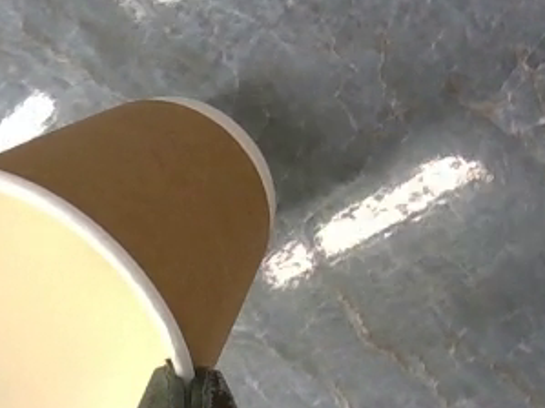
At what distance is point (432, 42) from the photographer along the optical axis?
0.213 metres

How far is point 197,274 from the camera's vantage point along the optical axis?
14.5 cm

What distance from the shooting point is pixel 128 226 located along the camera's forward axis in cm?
13.2

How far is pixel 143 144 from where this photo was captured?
0.159m

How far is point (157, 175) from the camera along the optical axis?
0.152 metres

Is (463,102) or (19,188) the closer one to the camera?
(19,188)

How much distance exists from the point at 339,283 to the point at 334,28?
84 mm

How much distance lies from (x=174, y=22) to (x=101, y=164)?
0.354ft

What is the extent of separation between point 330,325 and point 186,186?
117mm

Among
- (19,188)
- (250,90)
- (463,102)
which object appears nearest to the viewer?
(19,188)

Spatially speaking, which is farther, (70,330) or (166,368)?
(70,330)

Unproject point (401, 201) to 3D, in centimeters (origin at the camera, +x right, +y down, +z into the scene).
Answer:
(4.0, 0.0, 23.2)

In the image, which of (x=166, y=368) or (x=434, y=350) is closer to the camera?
(x=166, y=368)

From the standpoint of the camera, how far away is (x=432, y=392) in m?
0.250

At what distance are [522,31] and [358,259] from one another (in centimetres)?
8.5

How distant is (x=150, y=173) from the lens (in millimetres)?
151

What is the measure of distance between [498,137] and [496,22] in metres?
0.032

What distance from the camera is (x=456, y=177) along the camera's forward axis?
223 millimetres

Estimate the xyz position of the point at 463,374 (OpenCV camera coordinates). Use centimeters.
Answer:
(6.4, 5.8, 24.4)

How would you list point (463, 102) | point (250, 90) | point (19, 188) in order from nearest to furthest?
point (19, 188), point (463, 102), point (250, 90)

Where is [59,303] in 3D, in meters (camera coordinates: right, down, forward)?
(-0.060, 0.028, 0.195)

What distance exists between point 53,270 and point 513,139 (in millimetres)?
135

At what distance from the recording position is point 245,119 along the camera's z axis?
0.242 m
